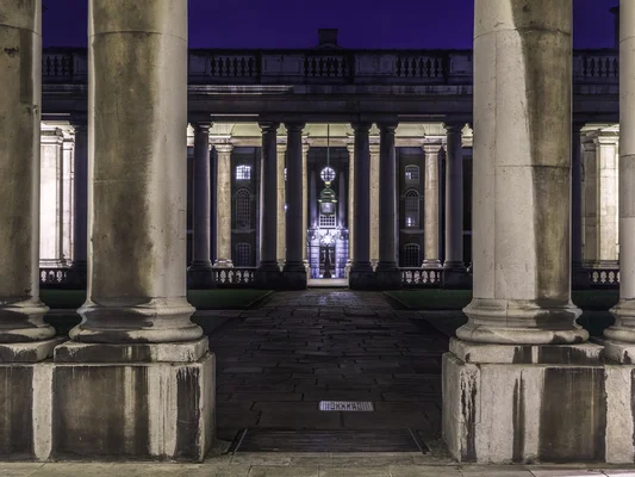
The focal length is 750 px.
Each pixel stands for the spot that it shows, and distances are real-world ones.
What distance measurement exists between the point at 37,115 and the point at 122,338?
304 cm

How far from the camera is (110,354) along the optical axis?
349 inches

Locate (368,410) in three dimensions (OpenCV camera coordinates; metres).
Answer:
(0.80, 2.69, 11.75)

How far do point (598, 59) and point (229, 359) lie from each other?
37.5 metres

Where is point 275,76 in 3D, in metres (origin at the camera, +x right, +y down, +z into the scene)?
(-2.59, -10.04, 46.79)

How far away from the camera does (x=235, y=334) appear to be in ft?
72.4

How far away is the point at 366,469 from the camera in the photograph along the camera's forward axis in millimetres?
8438

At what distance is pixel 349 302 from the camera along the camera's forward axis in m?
35.3

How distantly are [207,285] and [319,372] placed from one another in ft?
101

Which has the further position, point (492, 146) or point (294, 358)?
point (294, 358)

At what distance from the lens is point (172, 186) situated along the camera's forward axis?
926 centimetres

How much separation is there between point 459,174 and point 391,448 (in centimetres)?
3735

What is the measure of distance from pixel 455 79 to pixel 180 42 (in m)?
39.3

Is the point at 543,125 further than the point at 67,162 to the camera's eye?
No

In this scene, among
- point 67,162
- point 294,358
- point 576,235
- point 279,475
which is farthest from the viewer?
point 67,162

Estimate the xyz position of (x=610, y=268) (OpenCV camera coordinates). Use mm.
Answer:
(19278, 1999, 49184)

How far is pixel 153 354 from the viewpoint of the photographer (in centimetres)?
884

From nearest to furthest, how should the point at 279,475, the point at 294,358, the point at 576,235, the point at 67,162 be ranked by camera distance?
the point at 279,475 < the point at 294,358 < the point at 576,235 < the point at 67,162

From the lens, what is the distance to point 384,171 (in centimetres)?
4516

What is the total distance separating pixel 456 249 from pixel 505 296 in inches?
1442

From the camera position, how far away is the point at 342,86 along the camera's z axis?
45826 mm

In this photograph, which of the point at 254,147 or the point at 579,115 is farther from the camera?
the point at 254,147

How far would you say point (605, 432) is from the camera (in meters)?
8.62
